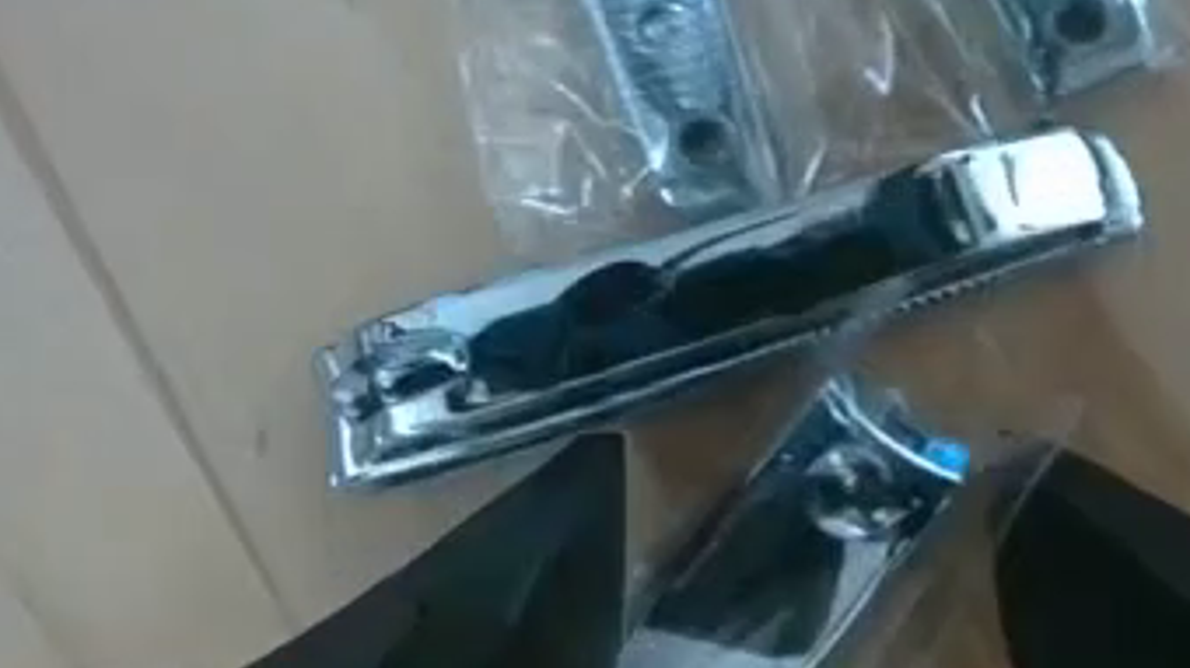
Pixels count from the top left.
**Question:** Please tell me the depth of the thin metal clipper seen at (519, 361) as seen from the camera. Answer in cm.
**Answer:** 10.1

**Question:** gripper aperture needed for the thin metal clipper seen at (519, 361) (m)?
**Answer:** 0.013

